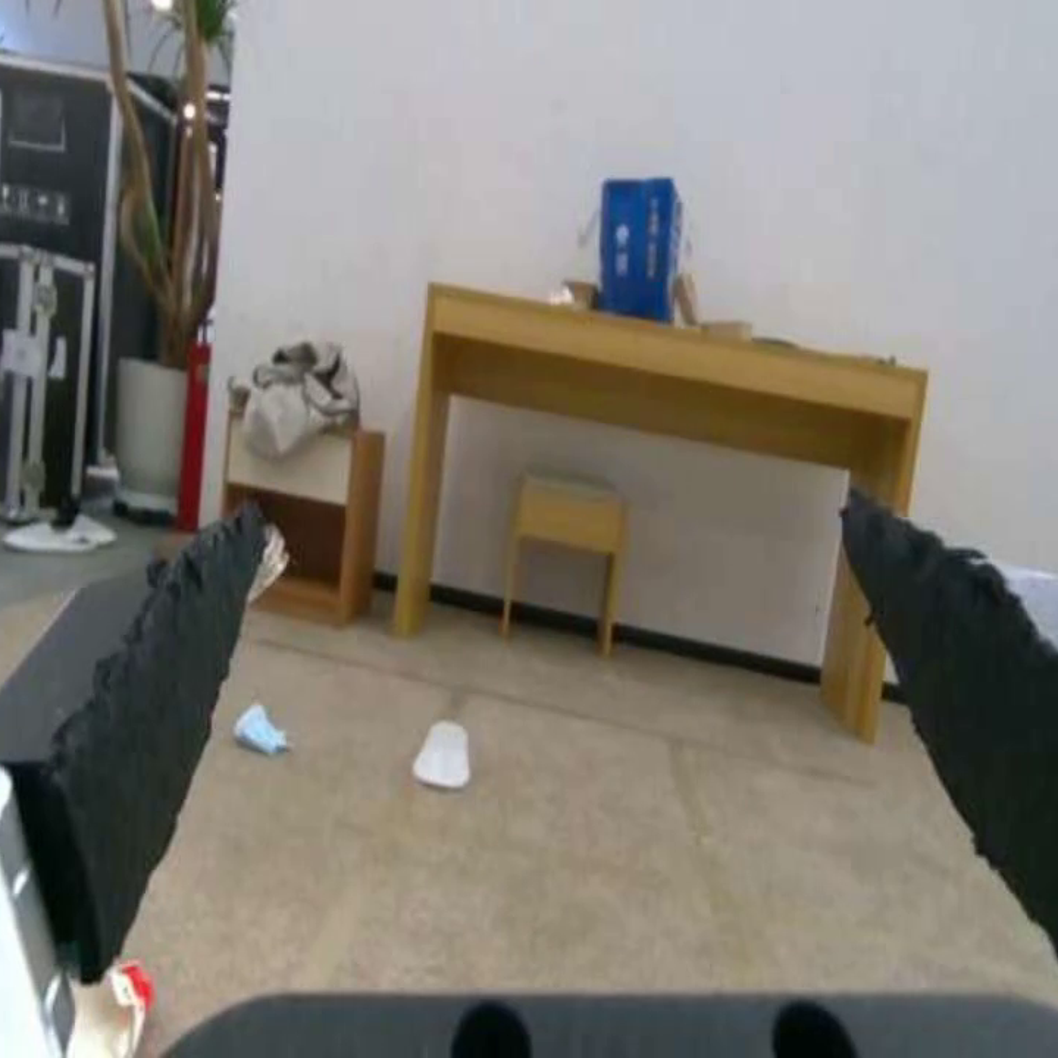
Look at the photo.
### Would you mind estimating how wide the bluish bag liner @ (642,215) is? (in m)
0.2 meters.

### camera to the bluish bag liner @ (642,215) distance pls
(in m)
2.0 meters.

